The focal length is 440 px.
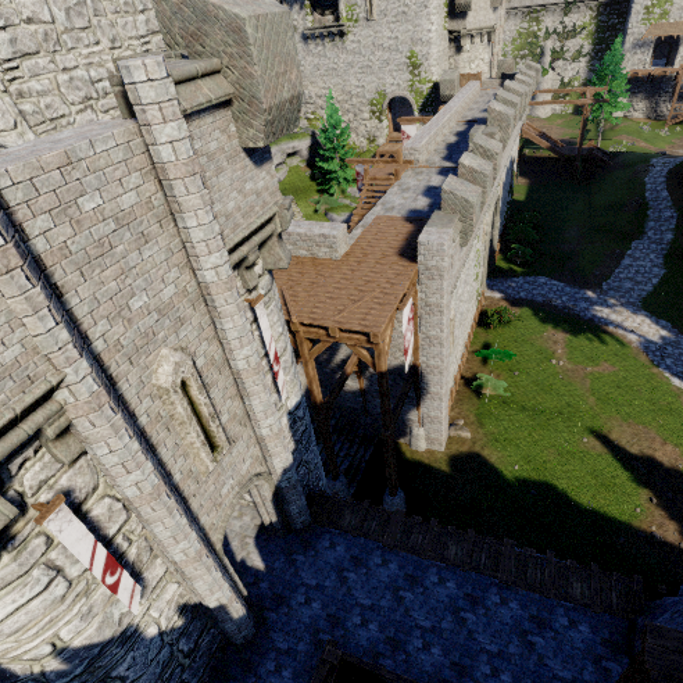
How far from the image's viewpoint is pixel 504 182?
1343 inches

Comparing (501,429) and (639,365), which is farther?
(639,365)

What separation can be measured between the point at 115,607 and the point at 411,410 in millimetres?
14539

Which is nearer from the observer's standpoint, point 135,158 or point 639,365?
point 135,158

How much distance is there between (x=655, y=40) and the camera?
5553 cm

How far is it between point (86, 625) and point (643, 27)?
7744cm

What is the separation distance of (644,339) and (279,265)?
25090 millimetres

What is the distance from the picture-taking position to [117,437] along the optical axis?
6.10m

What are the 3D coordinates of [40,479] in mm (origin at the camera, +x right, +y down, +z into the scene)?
(-3813, 1769, 5862)

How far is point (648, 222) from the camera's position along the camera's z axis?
33.5 metres

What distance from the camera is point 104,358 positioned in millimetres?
6405

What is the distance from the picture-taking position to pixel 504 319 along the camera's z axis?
27.2 metres

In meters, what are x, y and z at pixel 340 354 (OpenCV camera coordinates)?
(0.03, 0.60, 19.69)

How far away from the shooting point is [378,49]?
1571 inches

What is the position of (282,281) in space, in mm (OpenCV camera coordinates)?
(-2035, -2119, 15871)

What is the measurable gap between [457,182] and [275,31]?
10.7m

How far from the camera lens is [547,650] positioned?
30.7 ft

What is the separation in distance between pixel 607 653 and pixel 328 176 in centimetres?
3693

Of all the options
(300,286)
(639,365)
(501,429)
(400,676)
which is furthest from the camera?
(639,365)

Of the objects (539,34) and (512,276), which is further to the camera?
(539,34)

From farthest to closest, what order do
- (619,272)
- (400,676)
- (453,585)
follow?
(619,272), (453,585), (400,676)

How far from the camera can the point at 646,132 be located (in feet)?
177

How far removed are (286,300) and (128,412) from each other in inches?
317
